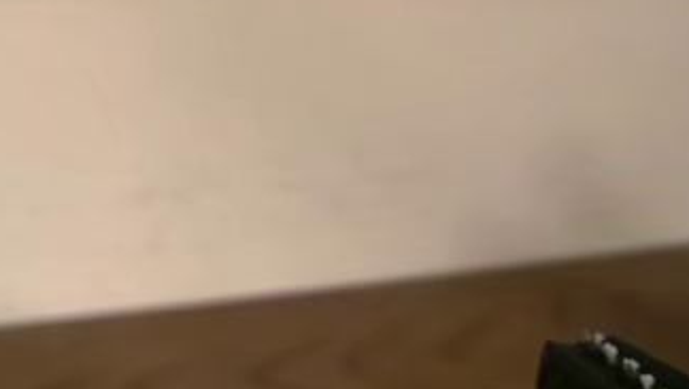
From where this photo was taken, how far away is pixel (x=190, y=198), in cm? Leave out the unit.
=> 64.7
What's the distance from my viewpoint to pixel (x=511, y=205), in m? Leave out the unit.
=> 0.800
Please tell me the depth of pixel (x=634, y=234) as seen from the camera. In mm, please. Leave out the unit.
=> 900
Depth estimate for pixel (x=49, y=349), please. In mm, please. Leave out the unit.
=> 645
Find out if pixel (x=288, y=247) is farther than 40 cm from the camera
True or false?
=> True.
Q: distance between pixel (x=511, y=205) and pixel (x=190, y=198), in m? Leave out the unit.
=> 0.359
